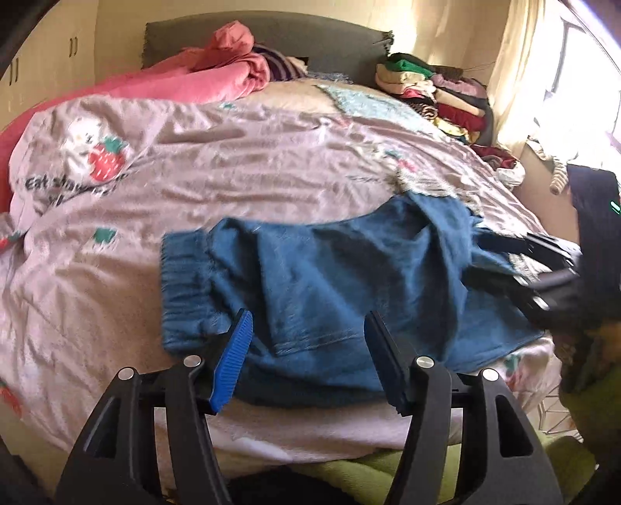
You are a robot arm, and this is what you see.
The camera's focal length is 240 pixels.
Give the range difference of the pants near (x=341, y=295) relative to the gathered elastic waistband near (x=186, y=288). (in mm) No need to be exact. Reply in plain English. Taking the gathered elastic waistband near (x=186, y=288) as the reference, the pants near (x=341, y=295) is farther away by 58 mm.
